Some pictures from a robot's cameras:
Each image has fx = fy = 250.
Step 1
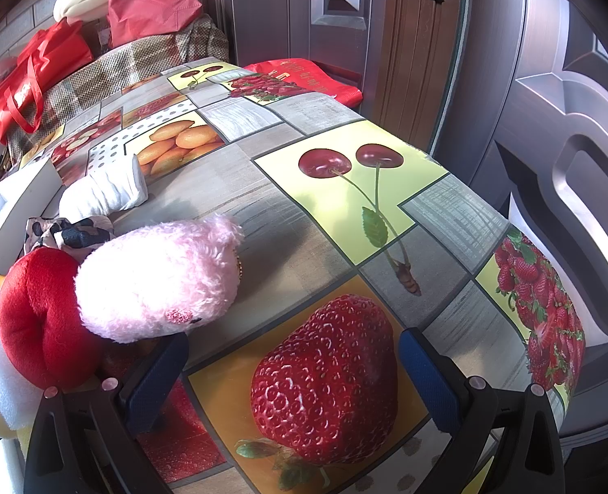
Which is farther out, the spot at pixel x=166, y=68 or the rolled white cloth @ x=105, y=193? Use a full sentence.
Comparing how far the spot at pixel x=166, y=68 and the rolled white cloth @ x=105, y=193 are from the camera, the farther is the spot at pixel x=166, y=68.
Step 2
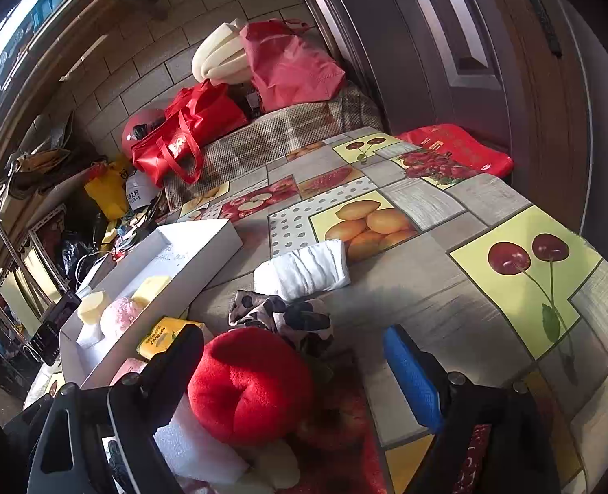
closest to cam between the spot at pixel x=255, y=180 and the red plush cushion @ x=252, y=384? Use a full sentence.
Comparing the spot at pixel x=255, y=180 with the red plush cushion @ x=252, y=384, the nearer to the camera is the red plush cushion @ x=252, y=384.
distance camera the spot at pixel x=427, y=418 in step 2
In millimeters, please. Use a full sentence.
The scene depth at the spot at pixel x=427, y=418 in step 2 is 60mm.
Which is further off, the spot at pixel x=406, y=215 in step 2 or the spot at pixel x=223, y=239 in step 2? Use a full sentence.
Given the spot at pixel x=406, y=215 in step 2 and the spot at pixel x=223, y=239 in step 2, the farther one from the lens is the spot at pixel x=223, y=239 in step 2.
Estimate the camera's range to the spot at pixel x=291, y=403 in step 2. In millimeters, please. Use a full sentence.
Relative to the camera, the spot at pixel x=291, y=403 in step 2 sits at a depth of 101mm.
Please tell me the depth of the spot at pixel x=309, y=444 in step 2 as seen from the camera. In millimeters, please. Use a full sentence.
The distance between the camera and the spot at pixel x=309, y=444 in step 2 comes out to 110mm.
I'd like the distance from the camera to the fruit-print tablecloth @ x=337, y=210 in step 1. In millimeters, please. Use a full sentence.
From the lens, the fruit-print tablecloth @ x=337, y=210 in step 1 is about 155mm away.
